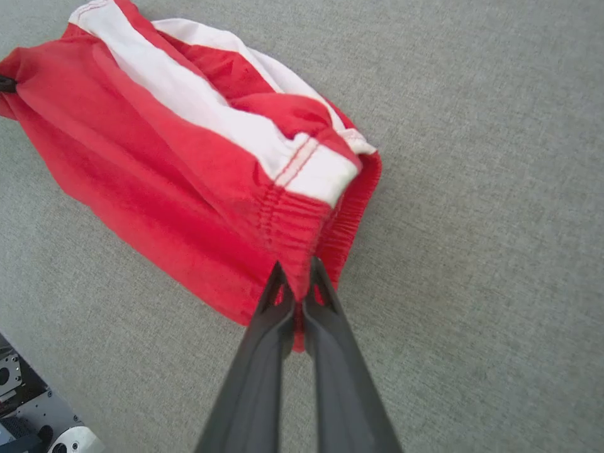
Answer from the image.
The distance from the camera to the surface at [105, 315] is 207 millimeters.
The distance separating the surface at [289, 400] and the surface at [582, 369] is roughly 149 millimeters.
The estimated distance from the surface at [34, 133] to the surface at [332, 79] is 218 millimeters.
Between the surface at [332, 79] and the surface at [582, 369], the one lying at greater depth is the surface at [332, 79].
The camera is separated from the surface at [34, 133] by 217 millimeters.
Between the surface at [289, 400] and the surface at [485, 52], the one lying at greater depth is the surface at [485, 52].
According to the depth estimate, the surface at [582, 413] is 143 millimeters from the camera.
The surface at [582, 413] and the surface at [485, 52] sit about 220 millimeters from each other.
